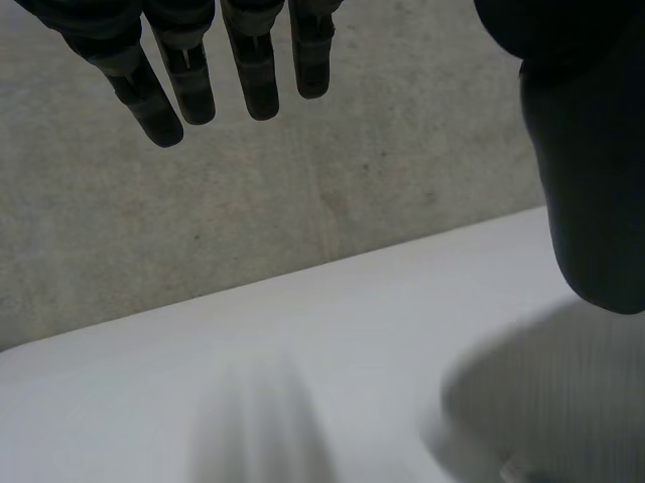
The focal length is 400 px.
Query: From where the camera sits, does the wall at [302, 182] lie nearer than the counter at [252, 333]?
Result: no
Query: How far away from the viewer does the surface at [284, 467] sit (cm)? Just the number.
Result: 27.6
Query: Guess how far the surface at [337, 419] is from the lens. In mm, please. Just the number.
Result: 311
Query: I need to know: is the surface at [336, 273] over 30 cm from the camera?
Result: yes
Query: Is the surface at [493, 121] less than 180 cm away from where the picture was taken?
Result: yes
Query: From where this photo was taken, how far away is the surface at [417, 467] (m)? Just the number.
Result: 0.245
